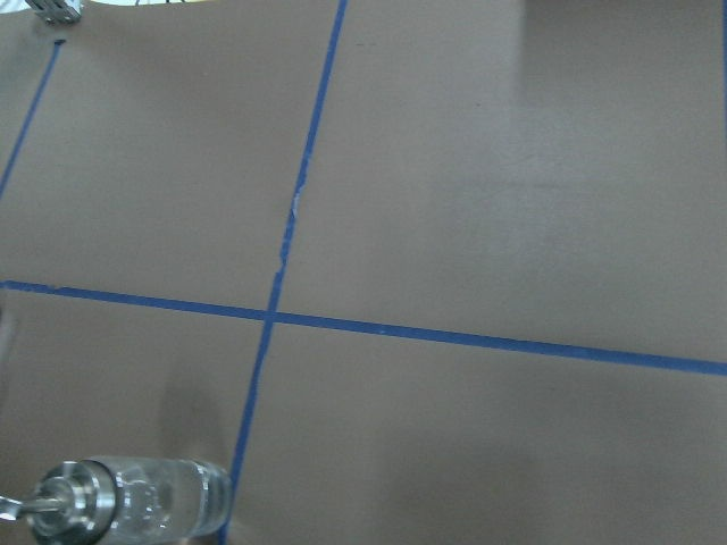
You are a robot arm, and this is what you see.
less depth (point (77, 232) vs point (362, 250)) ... point (362, 250)
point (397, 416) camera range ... 0.45 meters
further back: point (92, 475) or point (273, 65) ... point (273, 65)
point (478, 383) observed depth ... 0.45 meters
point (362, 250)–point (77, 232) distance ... 0.34 meters
